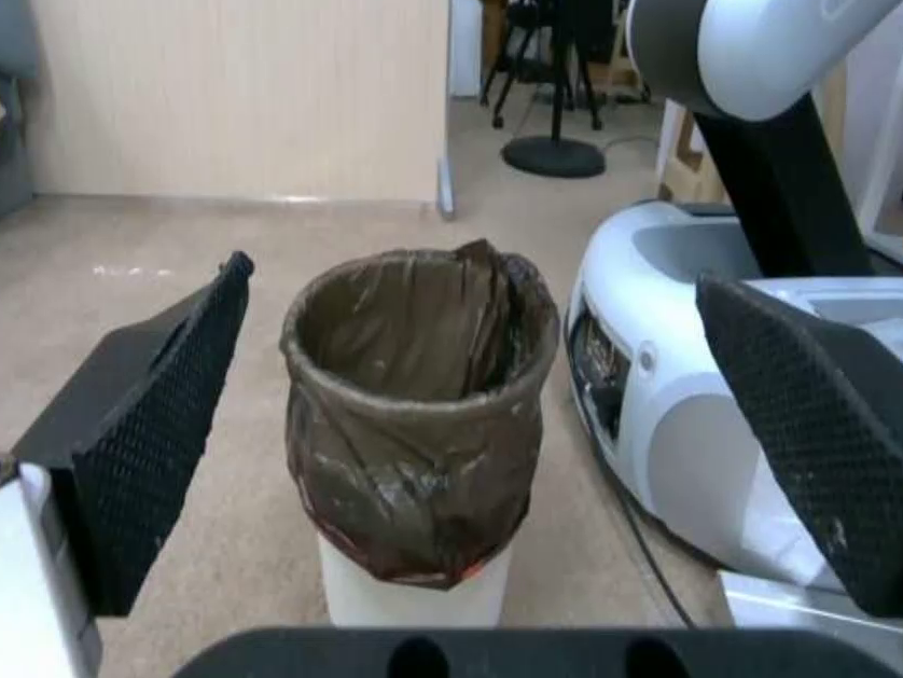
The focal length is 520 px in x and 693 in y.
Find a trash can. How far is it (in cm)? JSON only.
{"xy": [421, 351], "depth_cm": 62.1}
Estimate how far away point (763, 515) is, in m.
0.565
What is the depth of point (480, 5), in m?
3.155
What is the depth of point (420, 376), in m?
0.627
